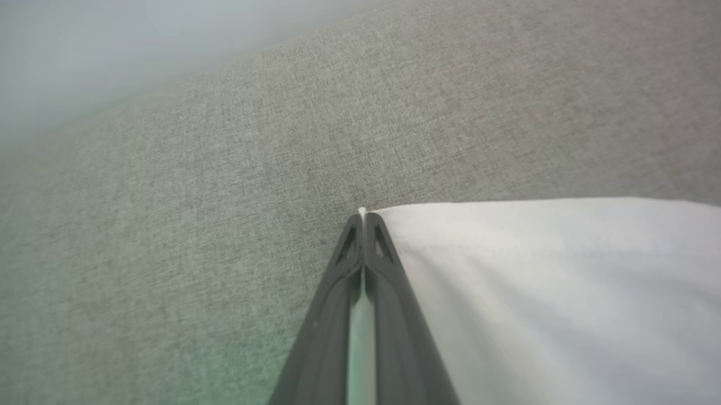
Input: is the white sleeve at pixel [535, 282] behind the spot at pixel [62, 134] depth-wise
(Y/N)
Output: N
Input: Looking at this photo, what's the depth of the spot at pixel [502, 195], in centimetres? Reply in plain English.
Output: The spot at pixel [502, 195] is at a depth of 9.2 centimetres.
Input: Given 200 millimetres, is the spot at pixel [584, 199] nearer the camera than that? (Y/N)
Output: Y
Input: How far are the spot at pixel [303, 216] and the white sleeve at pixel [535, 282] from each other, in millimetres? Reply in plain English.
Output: As the crow flies, the spot at pixel [303, 216] to the white sleeve at pixel [535, 282] is 78 millimetres.
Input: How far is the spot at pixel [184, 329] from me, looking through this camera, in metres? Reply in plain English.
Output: The distance from the camera to the spot at pixel [184, 329] is 0.090 metres.
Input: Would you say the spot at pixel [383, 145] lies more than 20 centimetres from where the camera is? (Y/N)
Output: N
